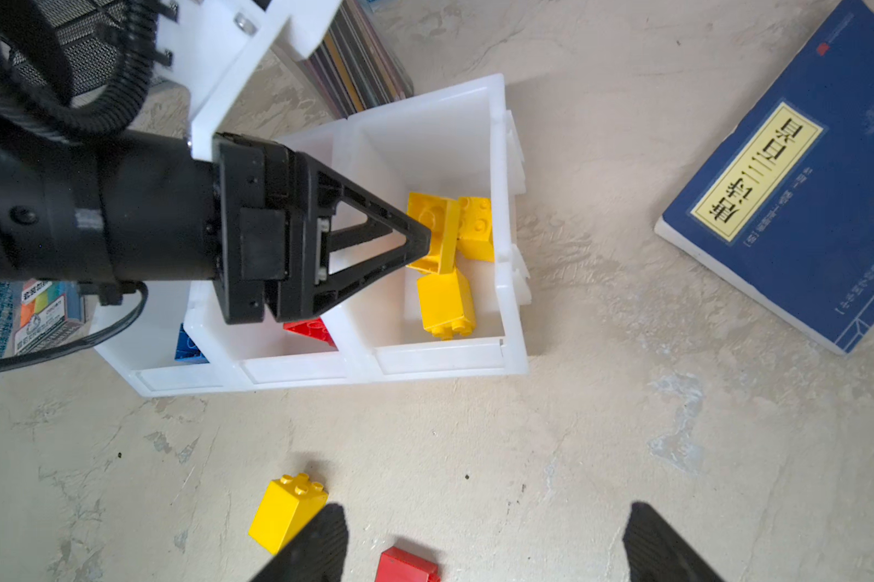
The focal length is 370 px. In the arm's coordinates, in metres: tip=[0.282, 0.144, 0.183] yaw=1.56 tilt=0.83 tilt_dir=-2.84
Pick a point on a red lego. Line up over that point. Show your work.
Red lego: at (406, 575)
Spot straight below the gripper: (562, 477)
Error right in the picture: about -0.106 m
Error up in the picture: about -0.059 m
Picture right, in the arm's axes = (cos(yaw), sin(yaw)) = (cos(1.56), sin(1.56)) = (0.011, 1.000)
Picture up, in the arm's axes = (-sin(yaw), cos(yaw)) = (-1.000, 0.011)
Move = error right * picture right + error up * picture up = -0.106 * (0.011, 1.000) + (-0.059) * (-1.000, 0.011) = (0.058, -0.107) m
Target = tip + move = (0.282, 0.144) + (0.058, -0.107) = (0.340, 0.037) m
Distance to move = sqrt(0.058^2 + (-0.107)^2) = 0.122 m
Already lined up (within 0.02 m)? 0.122 >= 0.02, so no
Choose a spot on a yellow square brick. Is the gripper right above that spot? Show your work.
Yellow square brick: at (476, 209)
Spot straight below the gripper: (562, 477)
Error right in the picture: about -0.045 m
Error up in the picture: about 0.175 m
Picture right, in the arm's axes = (cos(yaw), sin(yaw)) = (cos(1.56), sin(1.56)) = (0.011, 1.000)
Picture up, in the arm's axes = (-sin(yaw), cos(yaw)) = (-1.000, 0.011)
Move = error right * picture right + error up * picture up = -0.045 * (0.011, 1.000) + 0.175 * (-1.000, 0.011) = (-0.175, -0.043) m
Target = tip + move = (0.282, 0.144) + (-0.175, -0.043) = (0.107, 0.101) m
Distance to move = sqrt((-0.175)^2 + (-0.043)^2) = 0.180 m
Lined up (within 0.02 m)? 0.180 >= 0.02, so no
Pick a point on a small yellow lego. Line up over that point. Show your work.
Small yellow lego: at (293, 500)
Spot straight below the gripper: (562, 477)
Error right in the picture: about -0.192 m
Error up in the picture: about -0.016 m
Picture right, in the arm's axes = (cos(yaw), sin(yaw)) = (cos(1.56), sin(1.56)) = (0.011, 1.000)
Picture up, in the arm's axes = (-sin(yaw), cos(yaw)) = (-1.000, 0.011)
Move = error right * picture right + error up * picture up = -0.192 * (0.011, 1.000) + (-0.016) * (-1.000, 0.011) = (0.014, -0.192) m
Target = tip + move = (0.282, 0.144) + (0.014, -0.192) = (0.296, -0.048) m
Distance to move = sqrt(0.014^2 + (-0.192)^2) = 0.193 m
Already lined up (within 0.02 m)? 0.193 >= 0.02, so no
